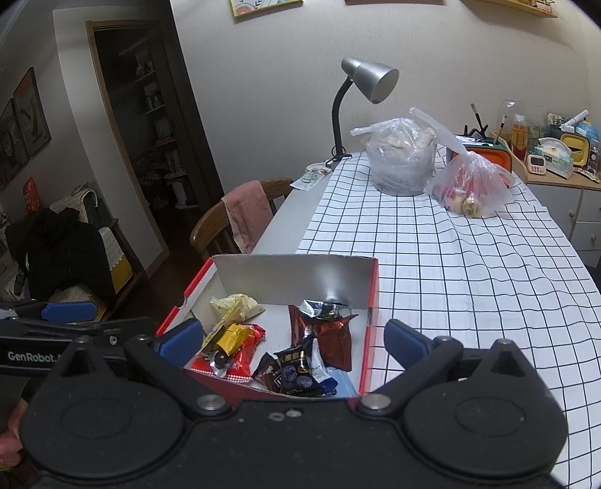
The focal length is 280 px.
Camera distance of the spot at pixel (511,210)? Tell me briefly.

The distance between the lens and the spot at pixel (511,210) is 57cm.

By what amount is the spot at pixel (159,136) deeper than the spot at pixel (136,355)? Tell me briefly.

The range offset of the spot at pixel (159,136) beyond the spot at pixel (136,355) is 281cm.

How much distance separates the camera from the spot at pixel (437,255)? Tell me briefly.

The depth of the spot at pixel (437,255) is 51cm.

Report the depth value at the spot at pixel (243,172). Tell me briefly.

The camera is separated from the spot at pixel (243,172) by 127cm.

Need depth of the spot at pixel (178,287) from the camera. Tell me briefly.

The camera sees the spot at pixel (178,287) at a depth of 185cm.

